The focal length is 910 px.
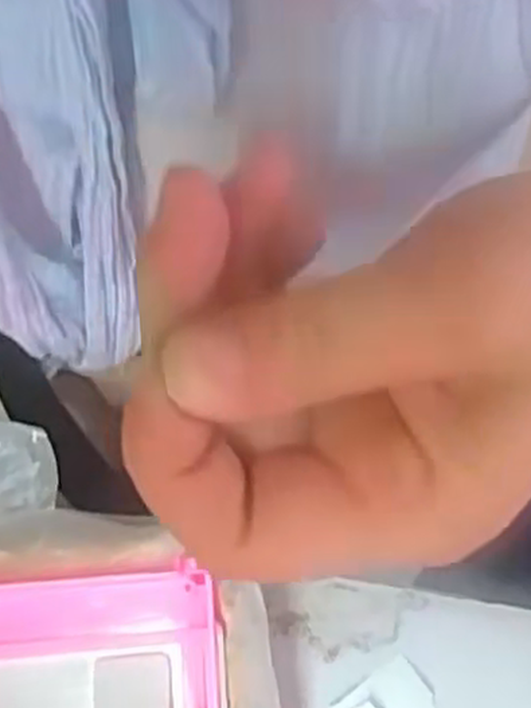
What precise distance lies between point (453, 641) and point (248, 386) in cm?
17.4

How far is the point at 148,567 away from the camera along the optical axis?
0.264 m

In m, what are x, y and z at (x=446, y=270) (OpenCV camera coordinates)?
(0.032, -0.015, 0.160)

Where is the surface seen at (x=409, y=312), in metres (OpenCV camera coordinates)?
(0.025, -0.007, 0.157)

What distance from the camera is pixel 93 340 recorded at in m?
0.281

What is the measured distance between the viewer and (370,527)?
0.160 meters

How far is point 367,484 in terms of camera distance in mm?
164

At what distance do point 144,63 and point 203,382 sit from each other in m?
0.078

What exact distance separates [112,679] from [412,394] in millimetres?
145

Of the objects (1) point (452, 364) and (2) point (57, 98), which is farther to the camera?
(2) point (57, 98)

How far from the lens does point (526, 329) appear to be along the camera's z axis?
159 mm

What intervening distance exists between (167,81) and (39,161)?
0.182ft

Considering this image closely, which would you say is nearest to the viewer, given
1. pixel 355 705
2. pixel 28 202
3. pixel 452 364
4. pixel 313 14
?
pixel 452 364

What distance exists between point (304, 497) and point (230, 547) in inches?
0.63

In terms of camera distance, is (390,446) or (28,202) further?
(28,202)

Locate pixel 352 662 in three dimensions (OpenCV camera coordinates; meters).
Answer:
(0.028, 0.100, 0.288)

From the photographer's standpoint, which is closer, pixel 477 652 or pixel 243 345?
pixel 243 345

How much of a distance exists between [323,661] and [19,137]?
0.181 metres

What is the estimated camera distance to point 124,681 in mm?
262

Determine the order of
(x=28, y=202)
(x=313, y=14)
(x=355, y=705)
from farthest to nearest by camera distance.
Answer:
1. (x=355, y=705)
2. (x=28, y=202)
3. (x=313, y=14)

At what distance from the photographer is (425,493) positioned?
0.533 feet

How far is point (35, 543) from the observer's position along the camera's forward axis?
0.887 ft

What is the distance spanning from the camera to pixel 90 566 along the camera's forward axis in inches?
10.44
